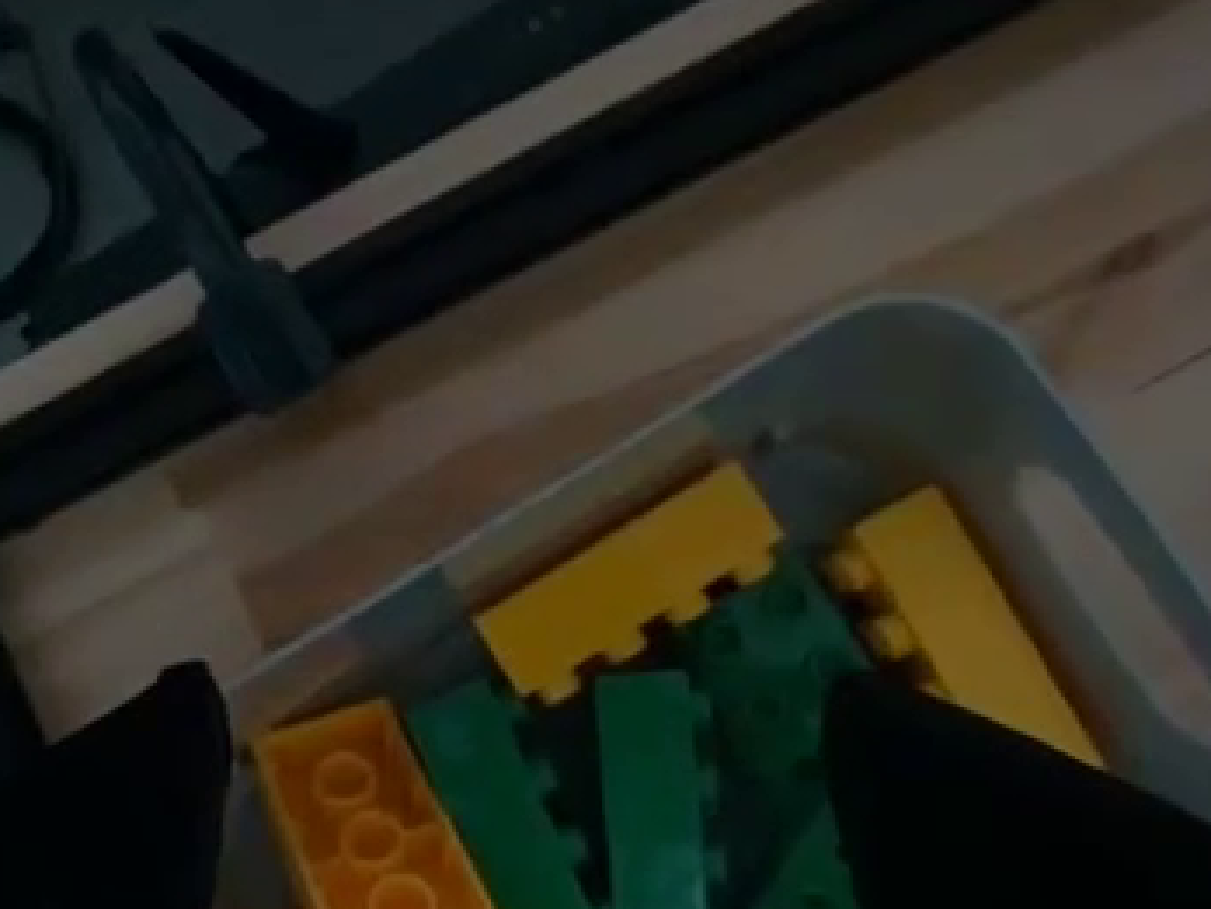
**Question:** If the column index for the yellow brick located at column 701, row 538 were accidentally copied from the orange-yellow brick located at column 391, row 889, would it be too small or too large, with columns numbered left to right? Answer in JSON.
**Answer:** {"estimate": "too small"}

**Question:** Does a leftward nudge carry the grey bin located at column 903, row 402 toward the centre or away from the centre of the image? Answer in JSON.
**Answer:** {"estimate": "toward the centre"}

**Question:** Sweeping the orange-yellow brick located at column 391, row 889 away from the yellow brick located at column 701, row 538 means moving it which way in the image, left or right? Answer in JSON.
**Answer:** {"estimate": "left"}

